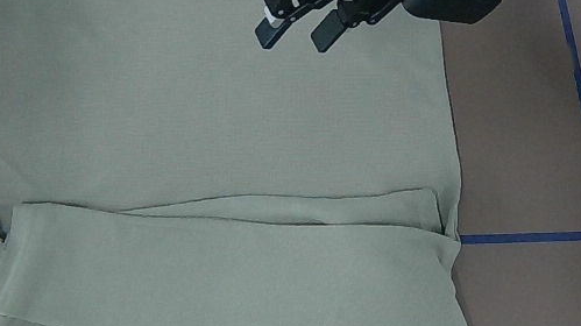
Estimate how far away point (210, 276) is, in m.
0.811
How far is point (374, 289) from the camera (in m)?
0.811
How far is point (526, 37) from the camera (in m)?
0.960
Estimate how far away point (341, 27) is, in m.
0.708
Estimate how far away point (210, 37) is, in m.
0.931
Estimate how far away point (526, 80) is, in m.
0.930
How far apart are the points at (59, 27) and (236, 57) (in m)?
0.208
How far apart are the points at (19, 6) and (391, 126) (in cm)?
45.1
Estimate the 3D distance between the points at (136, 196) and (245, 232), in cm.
12.2
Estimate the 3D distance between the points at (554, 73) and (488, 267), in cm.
25.2
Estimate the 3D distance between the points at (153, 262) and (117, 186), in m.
0.096
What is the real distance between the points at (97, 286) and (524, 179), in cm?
46.6
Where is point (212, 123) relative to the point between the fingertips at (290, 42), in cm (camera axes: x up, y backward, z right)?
-6.9, -17.3, -8.6
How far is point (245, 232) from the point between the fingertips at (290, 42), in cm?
21.7
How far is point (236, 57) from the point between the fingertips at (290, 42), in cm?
21.7
